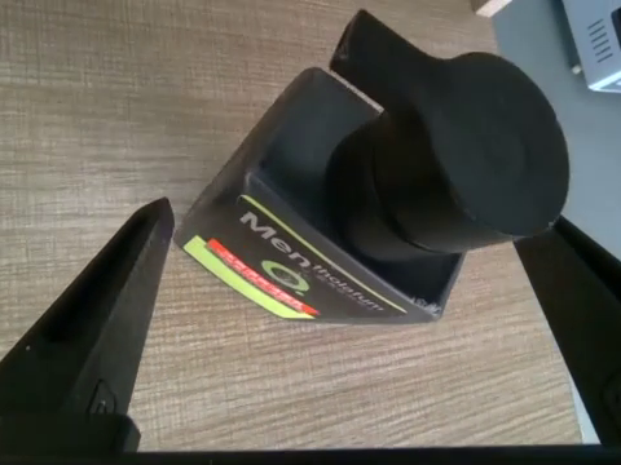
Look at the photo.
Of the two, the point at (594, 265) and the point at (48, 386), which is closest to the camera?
The point at (48, 386)

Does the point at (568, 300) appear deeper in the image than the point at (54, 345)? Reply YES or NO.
YES

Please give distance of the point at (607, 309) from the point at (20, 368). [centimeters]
Around 10.6 centimeters

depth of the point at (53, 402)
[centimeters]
Around 6.3 centimeters

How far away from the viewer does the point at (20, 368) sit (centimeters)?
Around 6.8 centimeters

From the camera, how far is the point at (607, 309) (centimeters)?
Around 8.2 centimeters

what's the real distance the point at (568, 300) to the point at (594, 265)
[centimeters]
Around 1.0 centimeters

